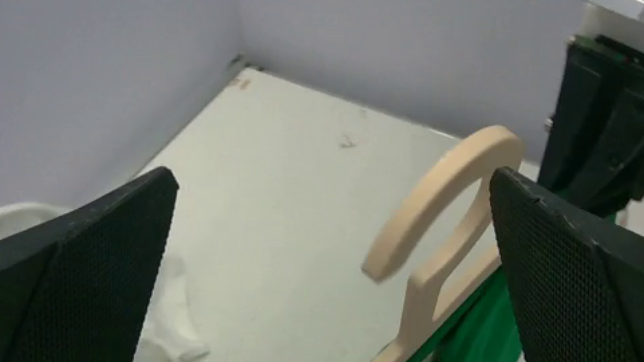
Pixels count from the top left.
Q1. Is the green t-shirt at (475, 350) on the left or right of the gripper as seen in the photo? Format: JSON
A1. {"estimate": "right"}

